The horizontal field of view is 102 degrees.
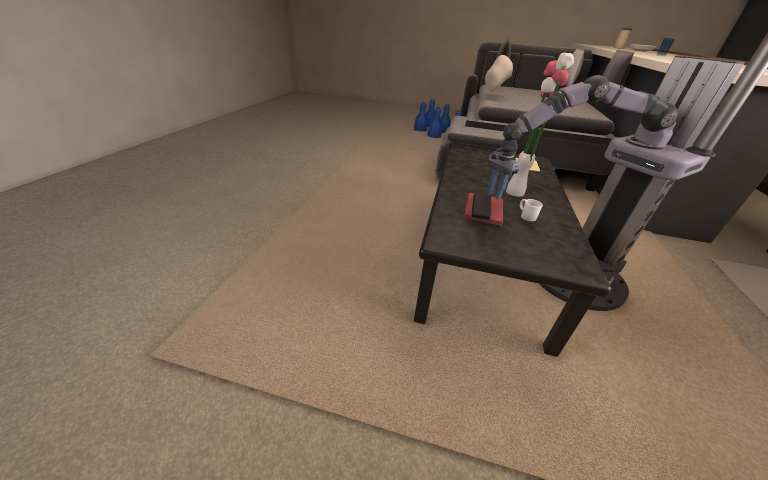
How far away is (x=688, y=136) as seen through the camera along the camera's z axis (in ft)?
4.025

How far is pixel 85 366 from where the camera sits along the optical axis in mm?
1159

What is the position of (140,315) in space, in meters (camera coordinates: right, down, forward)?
(-1.060, 0.329, 1.361)

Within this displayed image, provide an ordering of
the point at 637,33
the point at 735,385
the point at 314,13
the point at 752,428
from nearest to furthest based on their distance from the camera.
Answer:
the point at 752,428
the point at 735,385
the point at 637,33
the point at 314,13

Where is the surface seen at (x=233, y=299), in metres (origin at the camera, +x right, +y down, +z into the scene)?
(-0.698, 0.276, 1.451)

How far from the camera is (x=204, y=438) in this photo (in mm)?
990

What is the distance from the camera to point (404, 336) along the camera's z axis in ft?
4.393

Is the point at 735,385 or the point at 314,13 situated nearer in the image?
the point at 735,385

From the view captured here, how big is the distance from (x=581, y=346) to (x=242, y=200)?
2.185 metres

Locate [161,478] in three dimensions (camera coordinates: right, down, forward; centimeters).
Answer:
(-64.1, 68.7, 90.1)

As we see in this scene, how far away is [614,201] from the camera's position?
150.6 cm

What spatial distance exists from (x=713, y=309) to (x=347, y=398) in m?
1.877

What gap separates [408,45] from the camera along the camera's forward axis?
4.606 meters

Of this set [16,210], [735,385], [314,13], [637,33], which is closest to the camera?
[735,385]

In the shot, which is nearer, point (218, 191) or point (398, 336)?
point (398, 336)

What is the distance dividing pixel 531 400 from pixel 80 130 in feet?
11.688

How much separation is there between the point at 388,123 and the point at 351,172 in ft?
5.556

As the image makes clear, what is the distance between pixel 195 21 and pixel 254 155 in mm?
1740

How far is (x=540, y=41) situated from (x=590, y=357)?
4.445 metres

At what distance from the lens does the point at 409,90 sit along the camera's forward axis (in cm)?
493.9

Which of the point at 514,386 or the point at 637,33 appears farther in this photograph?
the point at 637,33

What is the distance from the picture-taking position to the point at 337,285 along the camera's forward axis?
156.6cm

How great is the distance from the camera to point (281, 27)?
4.711 metres
